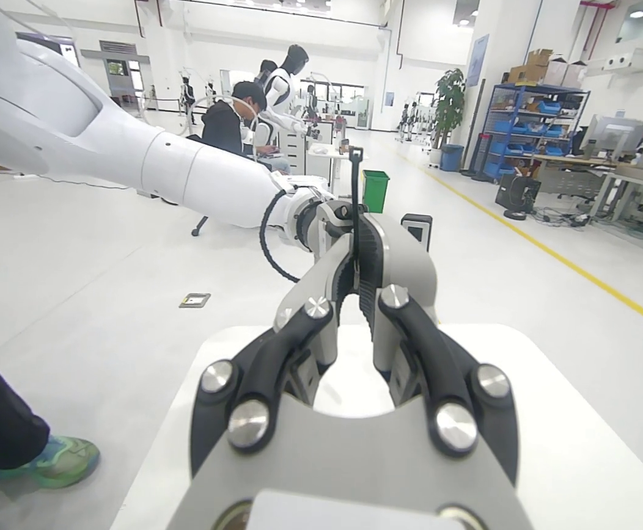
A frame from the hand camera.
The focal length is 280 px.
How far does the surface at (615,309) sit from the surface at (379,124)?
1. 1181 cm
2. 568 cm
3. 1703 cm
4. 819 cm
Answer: 2
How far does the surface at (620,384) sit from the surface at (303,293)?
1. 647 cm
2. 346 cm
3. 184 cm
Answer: 3
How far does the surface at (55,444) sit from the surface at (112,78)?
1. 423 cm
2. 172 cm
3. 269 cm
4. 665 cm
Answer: 4
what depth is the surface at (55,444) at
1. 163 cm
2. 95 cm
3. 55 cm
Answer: 2
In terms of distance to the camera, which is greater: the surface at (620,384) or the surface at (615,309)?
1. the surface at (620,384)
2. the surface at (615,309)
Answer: 2
